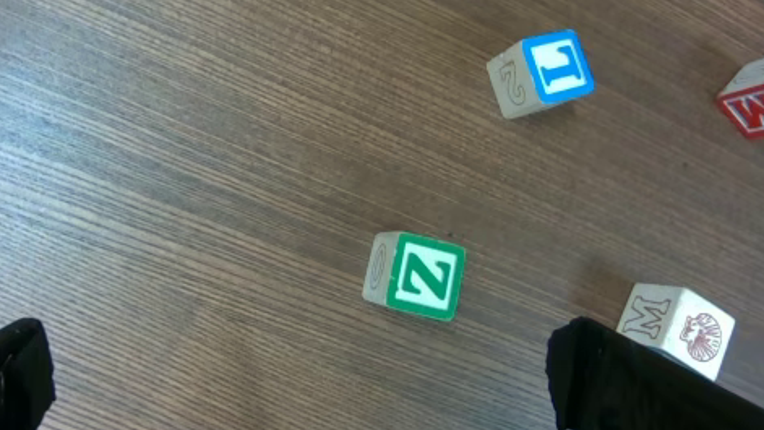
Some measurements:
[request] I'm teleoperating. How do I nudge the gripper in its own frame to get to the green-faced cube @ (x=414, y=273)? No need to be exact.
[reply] The TCP reaches the green-faced cube @ (x=414, y=273) after a tool-frame translation of 4 cm right, 6 cm down and 10 cm forward.
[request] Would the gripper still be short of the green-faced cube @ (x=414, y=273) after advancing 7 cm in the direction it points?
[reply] yep
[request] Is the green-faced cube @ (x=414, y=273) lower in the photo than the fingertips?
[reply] Nope.
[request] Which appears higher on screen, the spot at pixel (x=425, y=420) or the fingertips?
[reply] In the photo, the fingertips appear higher than the spot at pixel (x=425, y=420).
